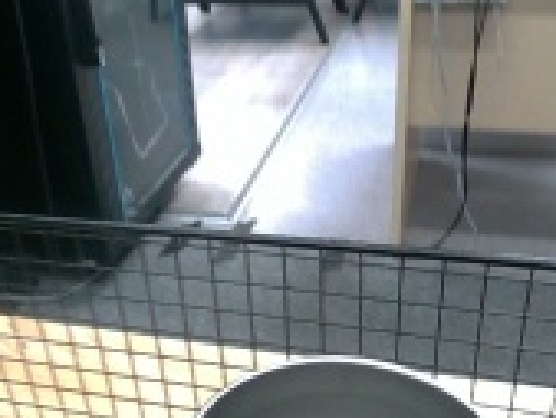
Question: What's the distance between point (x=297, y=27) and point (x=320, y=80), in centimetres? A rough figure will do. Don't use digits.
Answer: seventy-four centimetres

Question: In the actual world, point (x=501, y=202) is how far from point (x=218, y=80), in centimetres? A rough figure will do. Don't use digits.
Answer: one hundred twenty-eight centimetres

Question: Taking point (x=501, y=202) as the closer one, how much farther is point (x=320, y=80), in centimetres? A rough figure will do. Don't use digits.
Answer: seventy-nine centimetres

